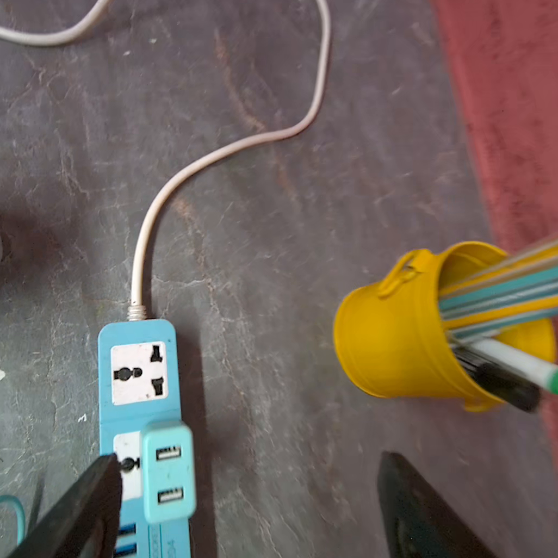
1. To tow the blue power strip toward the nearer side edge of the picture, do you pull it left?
yes
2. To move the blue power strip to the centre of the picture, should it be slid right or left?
right
